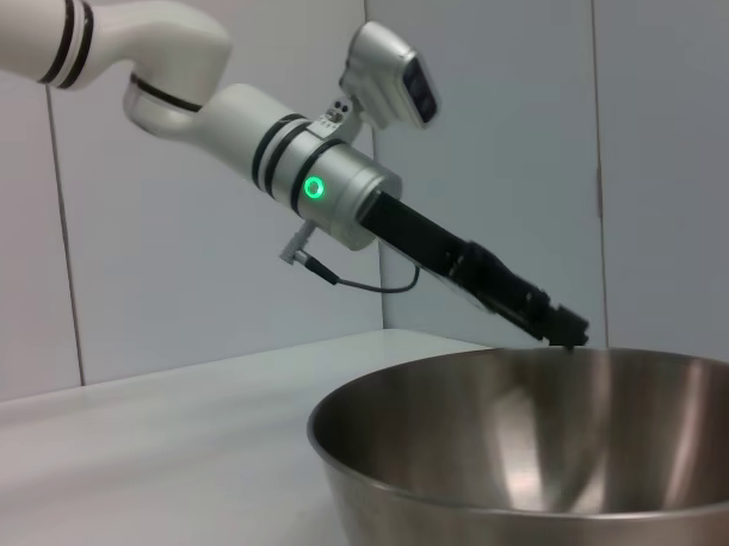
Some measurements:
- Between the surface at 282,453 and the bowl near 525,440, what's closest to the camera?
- Looks like the bowl near 525,440.
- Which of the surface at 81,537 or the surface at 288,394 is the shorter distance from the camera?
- I'd say the surface at 81,537.
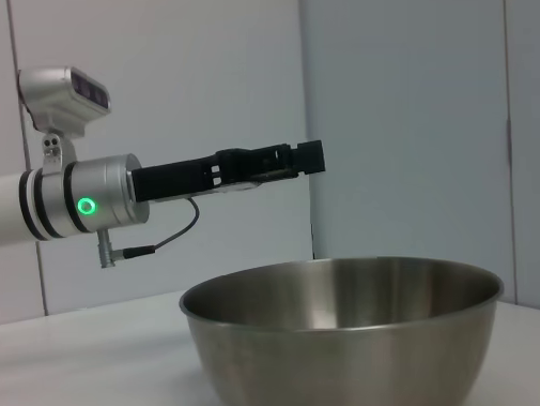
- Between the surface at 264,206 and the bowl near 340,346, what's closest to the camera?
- Looks like the bowl near 340,346.
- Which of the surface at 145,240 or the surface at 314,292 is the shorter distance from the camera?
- I'd say the surface at 314,292.
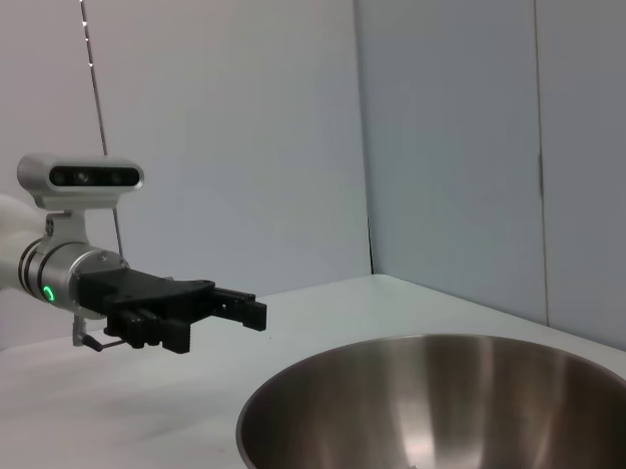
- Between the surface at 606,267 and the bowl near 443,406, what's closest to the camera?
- Looks like the bowl near 443,406.
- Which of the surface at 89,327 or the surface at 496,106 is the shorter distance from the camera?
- I'd say the surface at 496,106.
